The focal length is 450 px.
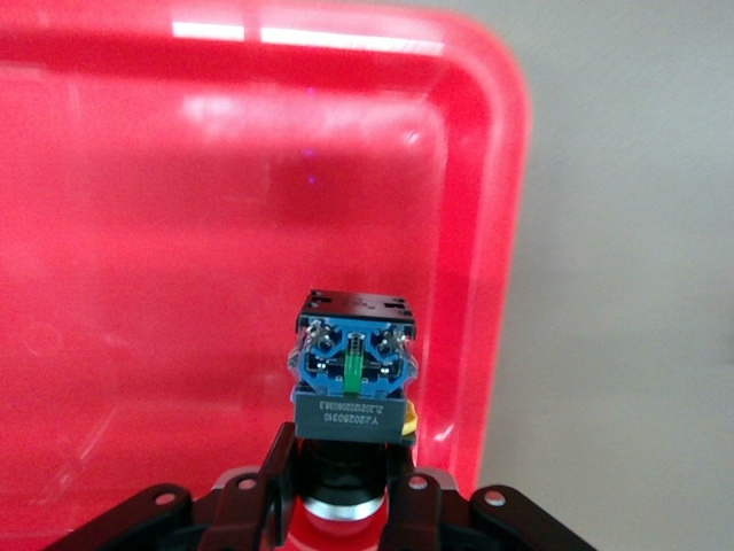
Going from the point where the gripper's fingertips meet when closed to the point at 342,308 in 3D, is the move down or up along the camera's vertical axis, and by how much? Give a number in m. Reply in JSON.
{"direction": "up", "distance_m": 0.054}

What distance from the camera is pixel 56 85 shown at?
0.538 feet

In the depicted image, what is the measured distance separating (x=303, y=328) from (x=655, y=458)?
0.238m

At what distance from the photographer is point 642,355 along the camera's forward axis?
23.0 centimetres

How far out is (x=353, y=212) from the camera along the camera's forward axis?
0.191 metres

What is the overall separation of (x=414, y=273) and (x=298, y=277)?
52 mm

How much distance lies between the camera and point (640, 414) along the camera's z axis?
0.242 meters

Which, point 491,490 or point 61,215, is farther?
point 61,215

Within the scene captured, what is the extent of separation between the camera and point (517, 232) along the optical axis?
0.661 ft

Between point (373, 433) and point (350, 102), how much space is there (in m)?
0.125

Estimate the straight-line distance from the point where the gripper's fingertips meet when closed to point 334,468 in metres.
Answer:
0.033

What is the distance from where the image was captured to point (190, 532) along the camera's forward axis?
105 millimetres

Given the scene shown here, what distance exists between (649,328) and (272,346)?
0.622ft

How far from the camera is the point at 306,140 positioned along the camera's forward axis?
180 mm

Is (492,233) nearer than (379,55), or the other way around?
(379,55)

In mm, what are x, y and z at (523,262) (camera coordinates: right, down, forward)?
(71, -8, 207)

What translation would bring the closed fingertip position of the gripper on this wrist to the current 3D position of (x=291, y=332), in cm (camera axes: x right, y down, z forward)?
(-2.6, -3.8, 4.1)

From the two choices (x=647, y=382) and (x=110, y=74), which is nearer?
(x=110, y=74)

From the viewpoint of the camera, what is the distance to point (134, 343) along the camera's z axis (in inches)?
7.81

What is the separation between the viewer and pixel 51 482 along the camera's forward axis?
21.6 centimetres

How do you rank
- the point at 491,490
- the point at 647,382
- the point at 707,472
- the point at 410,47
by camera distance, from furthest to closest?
the point at 707,472, the point at 647,382, the point at 410,47, the point at 491,490

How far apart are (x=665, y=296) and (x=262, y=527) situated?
218mm

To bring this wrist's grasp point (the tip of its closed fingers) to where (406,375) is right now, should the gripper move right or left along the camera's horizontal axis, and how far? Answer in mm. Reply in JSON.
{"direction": "right", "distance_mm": 21}

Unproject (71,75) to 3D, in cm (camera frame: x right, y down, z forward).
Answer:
(-11.0, -7.6, 16.2)

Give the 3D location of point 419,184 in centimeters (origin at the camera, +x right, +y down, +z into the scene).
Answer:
(2.1, -4.1, 19.0)

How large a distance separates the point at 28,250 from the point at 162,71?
0.305 feet

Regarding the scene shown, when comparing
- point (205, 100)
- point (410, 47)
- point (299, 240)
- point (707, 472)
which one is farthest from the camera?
point (707, 472)
